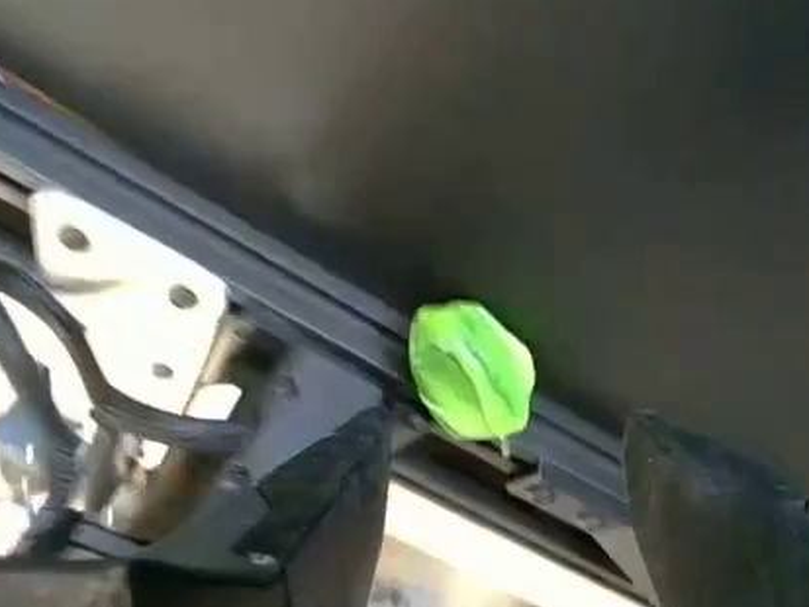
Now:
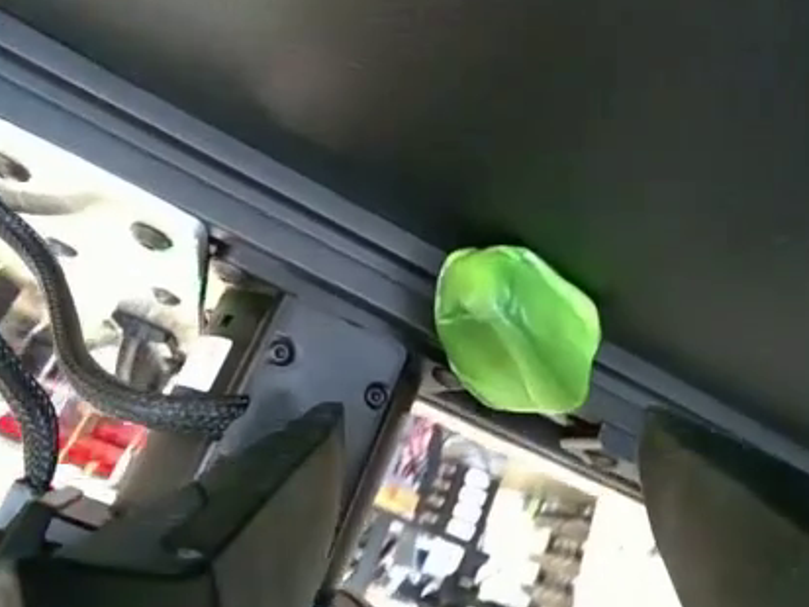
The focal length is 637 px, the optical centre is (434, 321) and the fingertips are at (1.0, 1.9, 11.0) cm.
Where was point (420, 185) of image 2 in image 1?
[389, 260]
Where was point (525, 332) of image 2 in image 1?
[483, 364]
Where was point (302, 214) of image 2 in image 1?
[301, 283]
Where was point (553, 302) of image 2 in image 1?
[501, 344]
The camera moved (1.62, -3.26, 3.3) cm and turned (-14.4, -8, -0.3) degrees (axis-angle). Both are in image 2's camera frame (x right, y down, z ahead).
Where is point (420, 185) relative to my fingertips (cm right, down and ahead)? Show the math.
In image 1: (389, 260)
Lens distortion: small
With the camera's turn undone = (389, 260) rotated by (14.4, 8, 0.3) degrees = (479, 91)
Disparity in y = 91 - 185 = -94 px
Pixels from centre = 91 - 321 = -230 px
Depth = (focal length · move down - pixels from centre · move ahead) / disparity = (637 · (-3.26) - (-230) · 3.3) / (-94) = (-2076.62 - (-759)) / (-94) = -1317.62 / (-94) = 14.0 cm
Right of the camera = (x - centre x) · depth / focal length = (420 - 434) · 14.0 / 637 = -0.3 cm
Down from the camera = (y - centre y) · depth / focal length = (185 - 321) · 14.0 / 637 = -3.0 cm
Offset = (right, down, depth) - fingertips = (-0.3, -3.0, 14.0) - (1.0, 1.9, 11.0) = (-1.3, -4.9, 3.0) cm
If I closed now, would that point be between the fingertips? no
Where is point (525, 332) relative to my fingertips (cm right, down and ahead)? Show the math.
In image 1: (483, 364)
Lens distortion: small
With the camera's turn undone = (483, 364) rotated by (14.4, 8, 0.3) degrees = (576, 202)
Disparity in y = 202 - 332 = -130 px
Pixels from centre = 202 - 321 = -119 px
Depth = (focal length · move down - pixels from centre · move ahead) / disparity = (637 · (-3.26) - (-119) · 3.3) / (-130) = (-2076.62 - (-392.7)) / (-130) = -1683.92 / (-130) = 13.0 cm
Right of the camera = (x - centre x) · depth / focal length = (525 - 434) · 13.0 / 637 = 1.9 cm
Down from the camera = (y - centre y) · depth / focal length = (332 - 321) · 13.0 / 637 = 0.2 cm
Offset = (right, down, depth) - fingertips = (1.9, 0.2, 13.0) - (1.0, 1.9, 11.0) = (0.9, -1.7, 2.0) cm
If I closed now, would that point be between the fingertips? no
